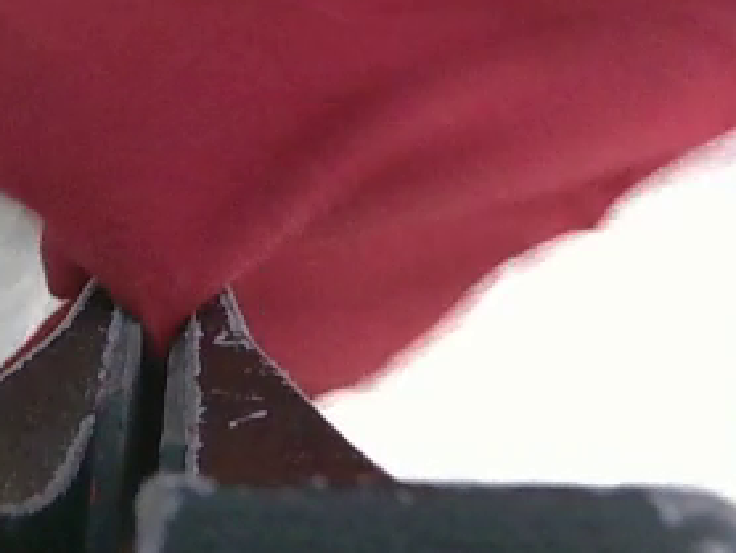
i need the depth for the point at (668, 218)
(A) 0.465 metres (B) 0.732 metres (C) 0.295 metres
(A) 0.465 metres
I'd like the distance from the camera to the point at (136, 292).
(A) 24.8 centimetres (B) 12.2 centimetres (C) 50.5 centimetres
(B) 12.2 centimetres
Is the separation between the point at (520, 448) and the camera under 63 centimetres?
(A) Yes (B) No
(A) Yes
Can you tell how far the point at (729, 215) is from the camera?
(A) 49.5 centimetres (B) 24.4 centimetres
(A) 49.5 centimetres
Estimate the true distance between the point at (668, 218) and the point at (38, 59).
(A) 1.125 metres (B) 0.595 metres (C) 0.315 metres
(C) 0.315 metres
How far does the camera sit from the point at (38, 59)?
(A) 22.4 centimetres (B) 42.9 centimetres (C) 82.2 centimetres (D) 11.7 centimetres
(A) 22.4 centimetres
